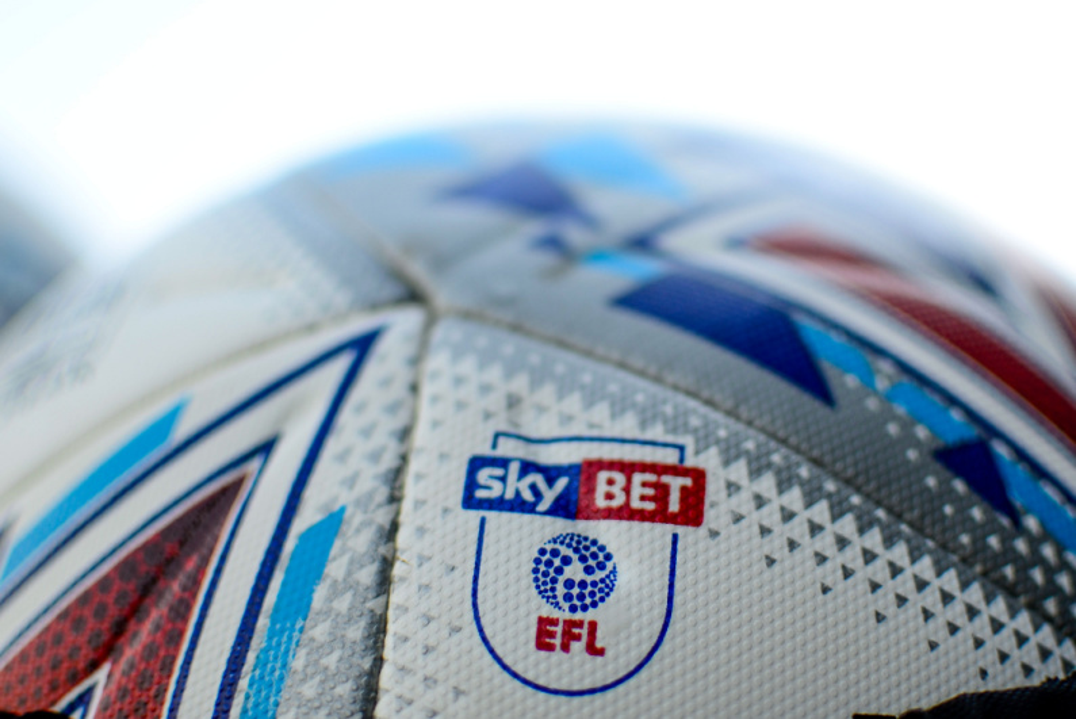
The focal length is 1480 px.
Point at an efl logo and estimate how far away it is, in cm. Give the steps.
Pixel: (584, 570)
Edge pixels: (548, 692), (602, 438)
Span in pixels = sqrt((602 - 548)**2 + (692 - 438)**2) = 260 px
True span ~ 3.2 cm
Depth = focal length * true span / span in pixels = 1480 * 3.2 / 260 = 18.2 cm
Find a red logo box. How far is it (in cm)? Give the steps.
Pixel: (642, 492)
Edge pixels: (579, 488), (705, 496)
Span in pixels = sqrt((705 - 579)**2 + (496 - 488)**2) = 126 px
True span ~ 1.6 cm
Depth = focal length * true span / span in pixels = 1480 * 1.6 / 126 = 18.8 cm
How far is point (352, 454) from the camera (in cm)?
19.9
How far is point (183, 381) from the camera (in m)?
0.228
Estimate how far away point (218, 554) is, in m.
0.196
